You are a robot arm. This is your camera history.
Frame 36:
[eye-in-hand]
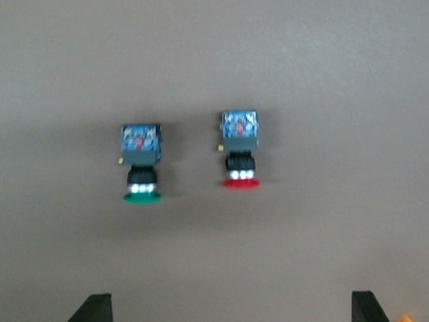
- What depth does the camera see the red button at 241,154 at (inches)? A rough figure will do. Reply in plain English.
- Maybe 16 inches.
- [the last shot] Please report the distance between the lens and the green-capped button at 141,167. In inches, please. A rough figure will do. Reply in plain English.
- Maybe 16 inches.
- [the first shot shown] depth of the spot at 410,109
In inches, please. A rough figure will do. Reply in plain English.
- Estimated at 16 inches.
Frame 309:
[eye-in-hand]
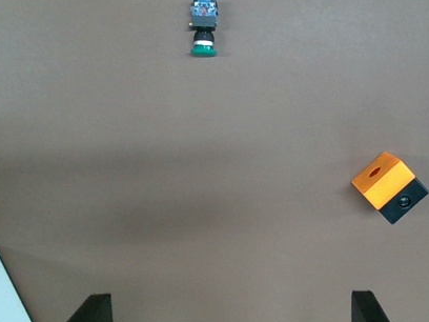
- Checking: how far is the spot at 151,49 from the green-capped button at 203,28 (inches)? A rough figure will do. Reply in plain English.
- About 3 inches, straight-line.
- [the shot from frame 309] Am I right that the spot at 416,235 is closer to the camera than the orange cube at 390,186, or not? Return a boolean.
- false
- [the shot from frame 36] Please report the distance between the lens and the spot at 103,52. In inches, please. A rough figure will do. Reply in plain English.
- Around 16 inches.
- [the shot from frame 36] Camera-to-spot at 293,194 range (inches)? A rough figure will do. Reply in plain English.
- It's about 17 inches away.
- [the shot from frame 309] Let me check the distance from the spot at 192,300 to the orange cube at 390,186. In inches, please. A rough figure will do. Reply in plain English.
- I get 15 inches.
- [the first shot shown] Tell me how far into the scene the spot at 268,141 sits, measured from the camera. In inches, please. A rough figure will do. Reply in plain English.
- The camera is 17 inches from the spot at 268,141.
